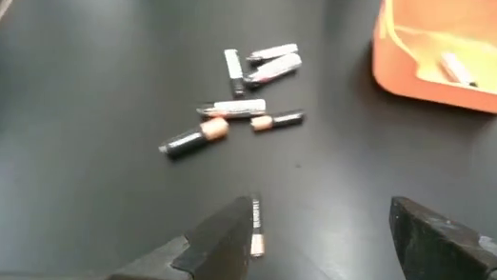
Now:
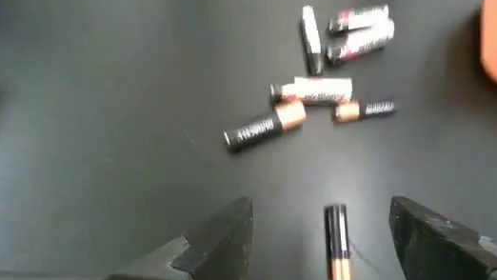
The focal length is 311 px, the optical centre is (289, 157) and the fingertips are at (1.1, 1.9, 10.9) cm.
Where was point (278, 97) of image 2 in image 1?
[205, 114]
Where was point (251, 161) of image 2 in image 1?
[185, 165]
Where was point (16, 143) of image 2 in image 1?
[5, 160]
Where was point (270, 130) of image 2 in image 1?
[198, 140]
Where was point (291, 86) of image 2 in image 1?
[214, 104]
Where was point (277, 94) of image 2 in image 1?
[204, 111]
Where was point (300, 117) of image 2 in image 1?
[222, 128]
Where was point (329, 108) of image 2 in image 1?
[248, 119]
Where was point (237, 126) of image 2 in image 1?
[171, 138]
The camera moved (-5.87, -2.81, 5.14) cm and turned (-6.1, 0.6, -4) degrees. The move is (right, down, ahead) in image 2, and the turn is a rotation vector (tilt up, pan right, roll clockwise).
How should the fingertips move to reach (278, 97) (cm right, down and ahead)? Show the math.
In image 1: (205, 114)
Lens distortion: small
Corrected for the turn = (205, 114) rotated by (6.1, -0.6, 4) degrees = (204, 73)
Shift in x = 204 − 278 = -74 px
Pixels from centre = 204 − 289 = -85 px
Depth = (focal length × move right − pixels from centre × move ahead) / shift = (311 × (-5.87) − (-85) × 5.14) / (-74) = (-1825.57 − (-436.9)) / (-74) = -1388.67 / (-74) = 18.8 cm
Right of the camera = (x − centre x) × depth / focal length = (278 − 289) × 18.8 / 311 = -0.7 cm
Down from the camera = (y − centre y) × depth / focal length = (97 − 157) × 18.8 / 311 = -3.6 cm
Offset = (right, down, depth) − fingertips = (-0.7, -3.6, 18.8) − (1.1, 1.9, 10.9) = (-1.8, -5.5, 7.9) cm
If I closed now, would that point be between the fingertips? no
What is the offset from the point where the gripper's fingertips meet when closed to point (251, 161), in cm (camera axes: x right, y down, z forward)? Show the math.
In image 1: (185, 165)
Lens distortion: small
Corrected for the turn = (185, 165) rotated by (6.1, -0.6, 4) degrees = (182, 124)
Shift in x = 182 − 251 = -69 px
Pixels from centre = 182 − 289 = -107 px
Depth = (focal length × move right − pixels from centre × move ahead) / shift = (311 × (-5.87) − (-107) × 5.14) / (-69) = (-1825.57 − (-549.98)) / (-69) = -1275.59 / (-69) = 18.5 cm
Right of the camera = (x − centre x) × depth / focal length = (251 − 289) × 18.5 / 311 = -2.3 cm
Down from the camera = (y − centre y) × depth / focal length = (161 − 157) × 18.5 / 311 = 0.2 cm
Offset = (right, down, depth) − fingertips = (-2.3, 0.2, 18.5) − (1.1, 1.9, 10.9) = (-3.4, -1.7, 7.6) cm
If I closed now, would that point be between the fingertips? no
